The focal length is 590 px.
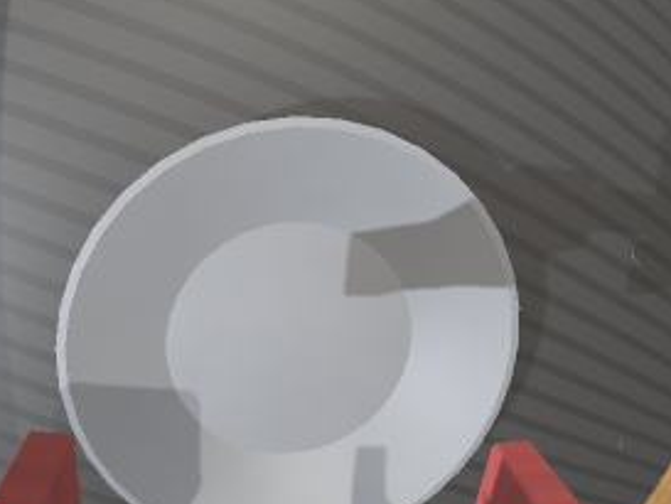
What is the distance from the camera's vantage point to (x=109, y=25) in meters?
0.17

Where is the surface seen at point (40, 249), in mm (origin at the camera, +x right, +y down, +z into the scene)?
(-98, -2, 178)

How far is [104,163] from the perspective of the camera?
0.18 m

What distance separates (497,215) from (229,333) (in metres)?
0.11

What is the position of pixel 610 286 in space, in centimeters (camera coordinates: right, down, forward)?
(11.9, 1.3, 23.5)

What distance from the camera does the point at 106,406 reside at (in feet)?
0.58

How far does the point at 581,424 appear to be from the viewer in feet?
0.82

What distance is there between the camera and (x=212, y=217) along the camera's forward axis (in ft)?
0.59

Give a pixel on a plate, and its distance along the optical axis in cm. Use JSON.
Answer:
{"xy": [288, 335], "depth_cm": 20.1}

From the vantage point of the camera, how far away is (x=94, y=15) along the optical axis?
16.6 cm

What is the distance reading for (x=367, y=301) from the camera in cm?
20.5

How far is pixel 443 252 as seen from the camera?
0.648 ft
